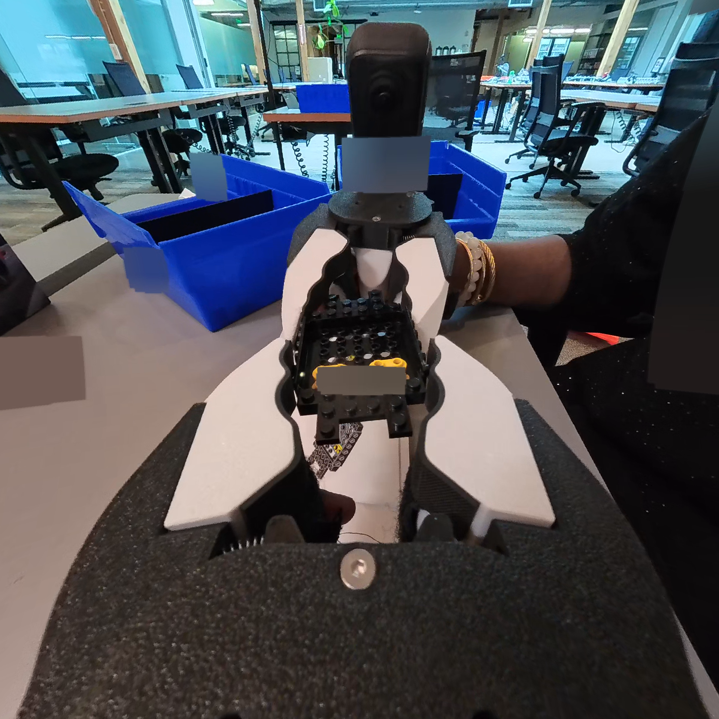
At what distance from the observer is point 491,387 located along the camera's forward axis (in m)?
0.095

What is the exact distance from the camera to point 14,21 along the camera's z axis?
324.4cm

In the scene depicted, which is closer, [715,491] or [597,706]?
[597,706]

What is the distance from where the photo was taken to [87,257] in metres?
0.459

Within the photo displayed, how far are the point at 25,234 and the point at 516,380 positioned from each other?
3586 millimetres

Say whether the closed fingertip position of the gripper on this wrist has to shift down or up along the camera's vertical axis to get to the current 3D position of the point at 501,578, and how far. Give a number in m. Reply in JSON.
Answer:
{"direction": "down", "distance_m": 0.044}

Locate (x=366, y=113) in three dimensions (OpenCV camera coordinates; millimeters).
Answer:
(4, -145, 177)

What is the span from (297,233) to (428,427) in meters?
0.166

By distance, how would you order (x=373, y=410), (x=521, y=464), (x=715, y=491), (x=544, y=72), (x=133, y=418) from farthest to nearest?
(x=544, y=72)
(x=133, y=418)
(x=715, y=491)
(x=373, y=410)
(x=521, y=464)

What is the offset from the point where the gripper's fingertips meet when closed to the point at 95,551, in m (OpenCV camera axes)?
(-0.049, 0.044, -0.088)

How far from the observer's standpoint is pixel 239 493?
0.217 ft

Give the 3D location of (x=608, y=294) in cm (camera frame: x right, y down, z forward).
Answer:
(26.0, -6.8, 31.5)

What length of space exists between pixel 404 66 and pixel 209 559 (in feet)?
0.713

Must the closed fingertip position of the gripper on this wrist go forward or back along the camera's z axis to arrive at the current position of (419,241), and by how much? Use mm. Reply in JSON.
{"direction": "forward", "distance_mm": 47}

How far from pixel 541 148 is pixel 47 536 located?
3812 millimetres

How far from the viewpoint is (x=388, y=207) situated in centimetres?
20.9

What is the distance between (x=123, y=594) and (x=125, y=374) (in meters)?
0.284

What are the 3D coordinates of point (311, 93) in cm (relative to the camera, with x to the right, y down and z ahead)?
(-22.8, -127.3, 144.3)

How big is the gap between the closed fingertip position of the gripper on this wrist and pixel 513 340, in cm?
22.1

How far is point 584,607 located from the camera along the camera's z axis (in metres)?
0.048

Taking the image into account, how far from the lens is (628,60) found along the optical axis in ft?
15.168

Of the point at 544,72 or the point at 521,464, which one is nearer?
the point at 521,464

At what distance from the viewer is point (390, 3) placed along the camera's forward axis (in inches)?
193.12

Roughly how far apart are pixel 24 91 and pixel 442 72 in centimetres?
475.3

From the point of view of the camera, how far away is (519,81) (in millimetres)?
4201

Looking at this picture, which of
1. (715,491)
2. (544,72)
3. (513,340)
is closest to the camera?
(715,491)

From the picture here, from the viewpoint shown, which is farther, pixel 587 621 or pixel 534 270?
pixel 534 270
